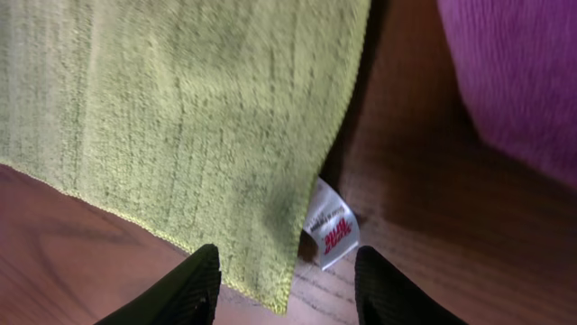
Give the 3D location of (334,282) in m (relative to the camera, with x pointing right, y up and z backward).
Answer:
(0.020, -0.051, -0.123)

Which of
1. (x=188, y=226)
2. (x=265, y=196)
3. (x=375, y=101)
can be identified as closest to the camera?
(x=375, y=101)

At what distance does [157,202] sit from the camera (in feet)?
0.498

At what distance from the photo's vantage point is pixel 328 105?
0.111m

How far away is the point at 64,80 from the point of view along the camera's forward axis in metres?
0.164

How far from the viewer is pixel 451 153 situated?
0.099 meters

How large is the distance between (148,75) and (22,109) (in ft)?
0.355

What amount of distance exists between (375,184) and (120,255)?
152mm

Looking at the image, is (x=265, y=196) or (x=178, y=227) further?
(x=178, y=227)

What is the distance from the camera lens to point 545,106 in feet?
0.248

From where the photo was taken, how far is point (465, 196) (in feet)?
0.325

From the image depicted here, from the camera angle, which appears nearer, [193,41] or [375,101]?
[375,101]

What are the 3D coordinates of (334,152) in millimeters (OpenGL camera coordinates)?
(19, 3, -114)

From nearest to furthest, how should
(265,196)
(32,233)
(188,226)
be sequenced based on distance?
(265,196)
(188,226)
(32,233)

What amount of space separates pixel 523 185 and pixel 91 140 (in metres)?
0.200

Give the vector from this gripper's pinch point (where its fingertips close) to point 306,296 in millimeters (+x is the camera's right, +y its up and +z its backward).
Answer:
(9, -25, -34)

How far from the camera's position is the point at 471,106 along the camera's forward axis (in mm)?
91

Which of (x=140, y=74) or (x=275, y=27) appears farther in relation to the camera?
(x=140, y=74)

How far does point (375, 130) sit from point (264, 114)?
0.046 meters

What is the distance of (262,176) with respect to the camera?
127 mm

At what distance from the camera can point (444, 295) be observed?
0.351 feet

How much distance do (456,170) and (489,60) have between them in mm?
36

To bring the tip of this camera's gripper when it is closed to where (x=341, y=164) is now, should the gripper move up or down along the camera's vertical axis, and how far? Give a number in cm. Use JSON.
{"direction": "up", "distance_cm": 3.3}

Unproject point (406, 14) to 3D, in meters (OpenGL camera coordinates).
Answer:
(0.040, 0.049, -0.097)

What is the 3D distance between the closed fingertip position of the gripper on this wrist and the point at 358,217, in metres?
0.037

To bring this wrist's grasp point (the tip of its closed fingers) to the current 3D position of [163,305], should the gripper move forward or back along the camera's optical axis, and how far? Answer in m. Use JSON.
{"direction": "back", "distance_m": 0.038}
